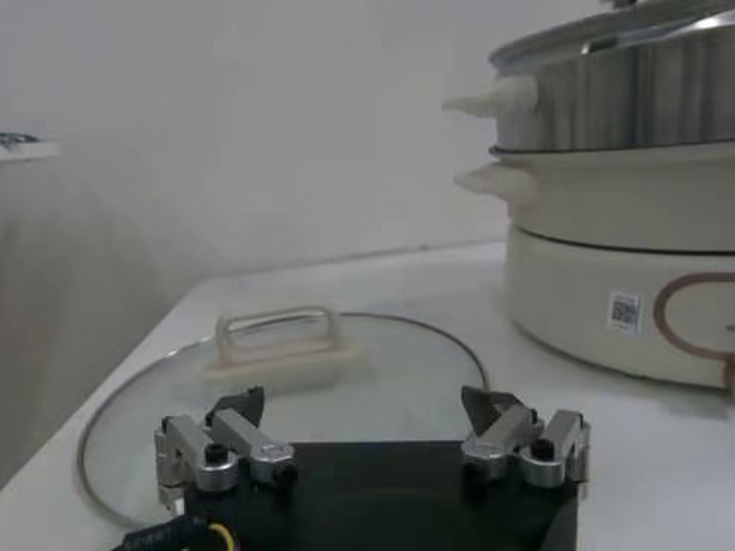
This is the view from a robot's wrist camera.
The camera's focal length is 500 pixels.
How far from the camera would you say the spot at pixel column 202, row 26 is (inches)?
24.8 in
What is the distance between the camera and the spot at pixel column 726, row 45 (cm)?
24.6 cm
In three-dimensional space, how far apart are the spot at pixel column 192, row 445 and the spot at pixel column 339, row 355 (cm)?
18.9 cm
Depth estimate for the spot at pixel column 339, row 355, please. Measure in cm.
34.5 cm
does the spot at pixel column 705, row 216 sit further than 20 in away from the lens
no
